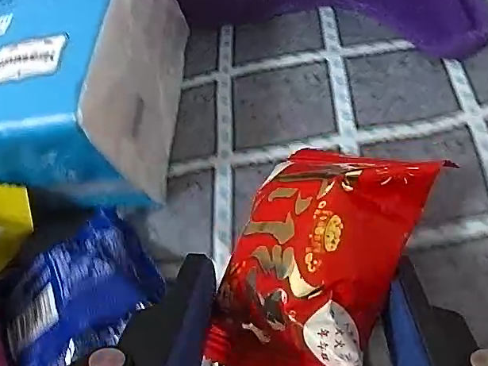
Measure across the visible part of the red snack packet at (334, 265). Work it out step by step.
Real size ~ 3.8 cm
Opposite edges: (244, 227), (389, 289)
Size in the image = sqrt((389 - 244)**2 + (289 - 227)**2) = 158 px
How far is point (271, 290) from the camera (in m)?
0.103
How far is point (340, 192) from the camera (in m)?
0.106
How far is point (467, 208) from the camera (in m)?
0.137
